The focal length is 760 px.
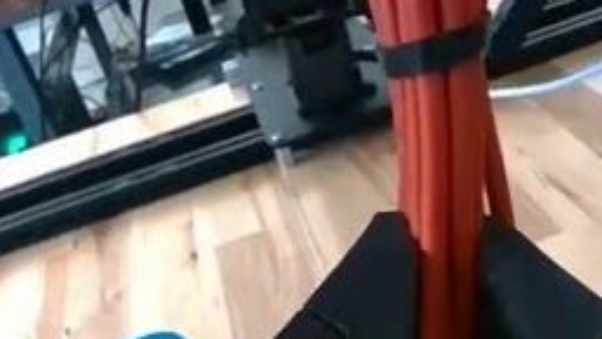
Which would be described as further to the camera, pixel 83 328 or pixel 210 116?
pixel 210 116

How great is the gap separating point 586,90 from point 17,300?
1.437 ft

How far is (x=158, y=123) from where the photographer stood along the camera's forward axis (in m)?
0.72

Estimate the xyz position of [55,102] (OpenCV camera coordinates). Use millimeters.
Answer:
(-550, -153, 1770)

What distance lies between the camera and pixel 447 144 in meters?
0.09

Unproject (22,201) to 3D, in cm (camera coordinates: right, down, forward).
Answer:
(-22.2, 2.5, 63.6)

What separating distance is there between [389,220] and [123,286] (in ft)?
1.45

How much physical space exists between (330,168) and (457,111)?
480 mm

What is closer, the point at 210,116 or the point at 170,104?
the point at 210,116

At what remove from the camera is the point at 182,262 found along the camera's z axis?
526mm

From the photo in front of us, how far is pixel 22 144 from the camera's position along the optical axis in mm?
1979

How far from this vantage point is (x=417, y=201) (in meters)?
0.10

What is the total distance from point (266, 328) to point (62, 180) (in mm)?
274

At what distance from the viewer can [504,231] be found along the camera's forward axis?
0.10m

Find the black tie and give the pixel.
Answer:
(424,57)

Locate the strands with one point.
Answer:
(433, 213)

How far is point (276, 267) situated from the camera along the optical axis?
489 millimetres

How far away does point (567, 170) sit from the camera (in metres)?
0.48

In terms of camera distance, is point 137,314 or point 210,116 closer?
point 137,314
